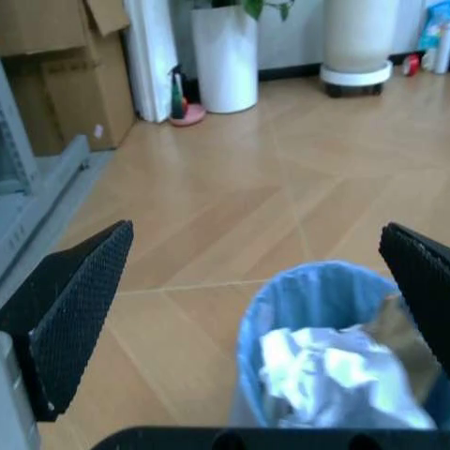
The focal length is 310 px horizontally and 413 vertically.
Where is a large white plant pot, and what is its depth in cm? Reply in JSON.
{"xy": [225, 32], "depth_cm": 156.6}
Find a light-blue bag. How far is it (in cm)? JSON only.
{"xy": [335, 294], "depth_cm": 43.5}
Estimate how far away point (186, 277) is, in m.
0.840
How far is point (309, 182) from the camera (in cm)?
112.6
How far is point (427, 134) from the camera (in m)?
1.311
